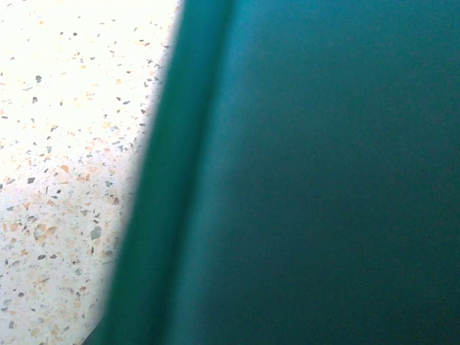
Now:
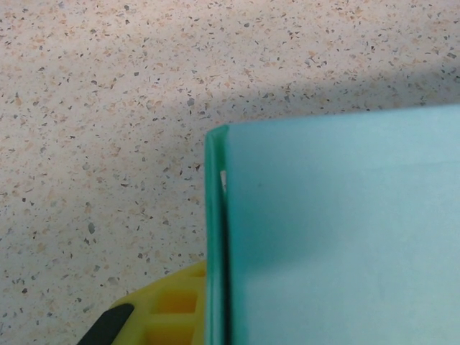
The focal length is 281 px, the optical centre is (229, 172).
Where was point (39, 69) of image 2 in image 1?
out of view
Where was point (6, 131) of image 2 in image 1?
out of view
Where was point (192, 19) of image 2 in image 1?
[121, 101]
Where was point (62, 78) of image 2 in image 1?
out of view
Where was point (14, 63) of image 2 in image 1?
out of view
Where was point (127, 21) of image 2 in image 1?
[35, 99]
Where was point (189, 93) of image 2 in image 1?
[96, 219]
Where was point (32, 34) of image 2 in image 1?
out of view
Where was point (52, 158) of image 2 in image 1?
out of view
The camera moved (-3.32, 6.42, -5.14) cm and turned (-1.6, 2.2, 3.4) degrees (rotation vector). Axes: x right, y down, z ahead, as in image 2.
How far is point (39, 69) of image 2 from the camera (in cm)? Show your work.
Match in image 1: out of view, so can't triangulate
Depth by eye ≈ 17.0 cm
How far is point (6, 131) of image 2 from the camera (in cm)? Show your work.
Match in image 1: out of view, so can't triangulate
Depth by eye ≈ 15.9 cm
